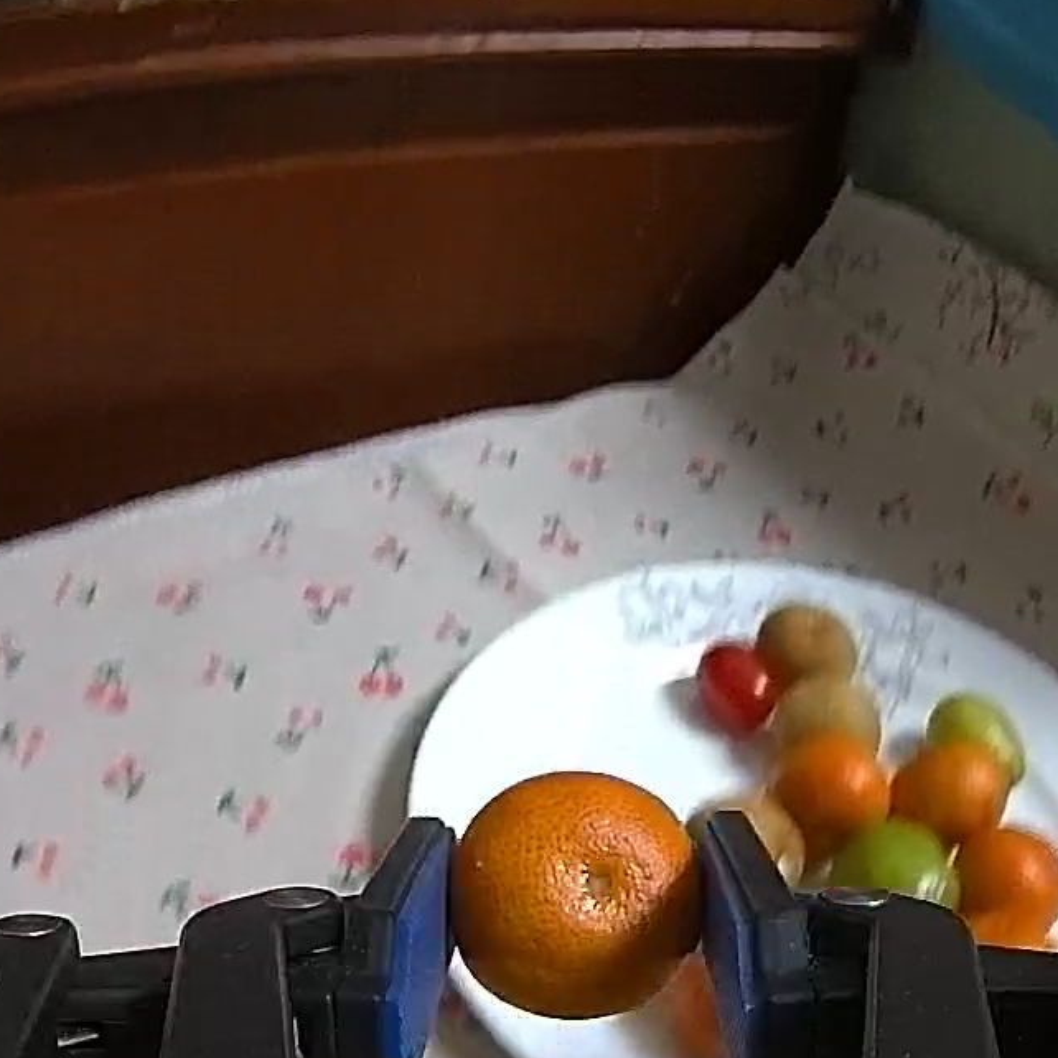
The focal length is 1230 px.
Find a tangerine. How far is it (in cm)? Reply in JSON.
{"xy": [579, 887], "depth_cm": 13.2}
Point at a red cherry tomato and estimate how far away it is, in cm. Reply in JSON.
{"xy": [734, 686], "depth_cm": 33.1}
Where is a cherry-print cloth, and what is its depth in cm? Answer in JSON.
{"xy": [139, 716], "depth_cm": 31.3}
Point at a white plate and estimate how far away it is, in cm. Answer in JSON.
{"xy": [587, 686], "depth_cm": 33.4}
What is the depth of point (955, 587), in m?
0.407
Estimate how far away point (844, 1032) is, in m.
0.102
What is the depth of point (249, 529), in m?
0.380
